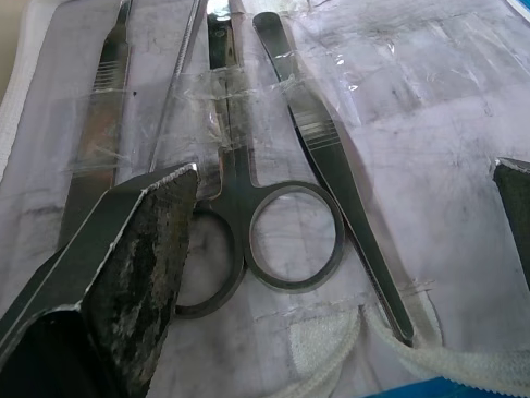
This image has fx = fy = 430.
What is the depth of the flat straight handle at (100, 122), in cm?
12.8
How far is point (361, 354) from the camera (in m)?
0.081
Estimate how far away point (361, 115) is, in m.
0.115
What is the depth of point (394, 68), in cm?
12.5
